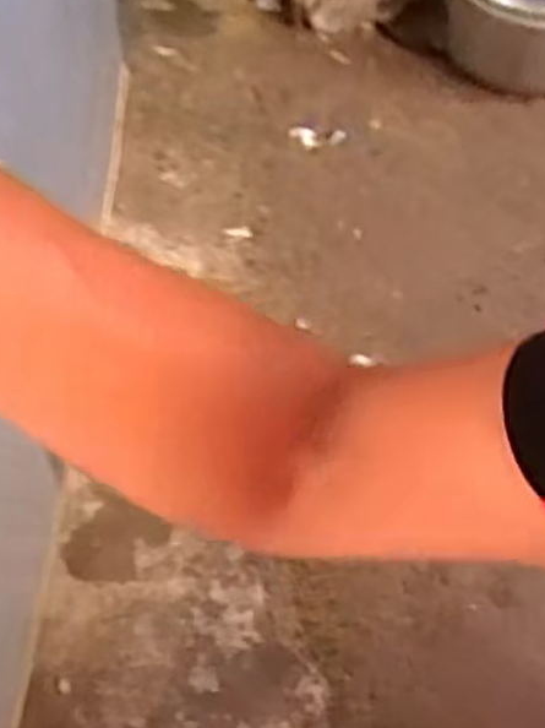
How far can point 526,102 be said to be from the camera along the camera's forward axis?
1236mm

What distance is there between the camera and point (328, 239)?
105.0 centimetres

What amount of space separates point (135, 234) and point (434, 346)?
0.370 m

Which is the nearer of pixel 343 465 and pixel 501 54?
pixel 343 465

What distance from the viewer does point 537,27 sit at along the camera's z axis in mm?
1178

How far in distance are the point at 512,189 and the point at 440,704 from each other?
2.102 ft

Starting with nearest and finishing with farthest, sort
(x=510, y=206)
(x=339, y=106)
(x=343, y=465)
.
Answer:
(x=343, y=465), (x=510, y=206), (x=339, y=106)

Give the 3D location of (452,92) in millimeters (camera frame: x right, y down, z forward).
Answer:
(245, -368, 1263)

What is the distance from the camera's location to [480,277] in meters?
1.003

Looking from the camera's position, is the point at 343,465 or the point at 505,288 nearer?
the point at 343,465

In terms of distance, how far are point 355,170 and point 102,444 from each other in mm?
922

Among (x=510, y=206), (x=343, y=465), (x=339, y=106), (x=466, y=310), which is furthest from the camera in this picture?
(x=339, y=106)

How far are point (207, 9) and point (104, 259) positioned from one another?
50.29 inches

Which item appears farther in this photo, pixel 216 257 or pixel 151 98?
pixel 151 98

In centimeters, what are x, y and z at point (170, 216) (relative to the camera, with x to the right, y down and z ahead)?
(-12.1, -17.4, 108.4)

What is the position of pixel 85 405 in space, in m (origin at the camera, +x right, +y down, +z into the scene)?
(-0.054, 0.012, 0.258)

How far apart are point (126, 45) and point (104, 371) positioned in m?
1.148

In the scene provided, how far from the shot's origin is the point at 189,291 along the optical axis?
286 mm

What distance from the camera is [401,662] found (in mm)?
705

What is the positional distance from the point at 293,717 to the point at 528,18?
912 millimetres

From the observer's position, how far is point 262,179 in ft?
3.705

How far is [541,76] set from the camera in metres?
1.218

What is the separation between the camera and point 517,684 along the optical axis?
2.268 ft
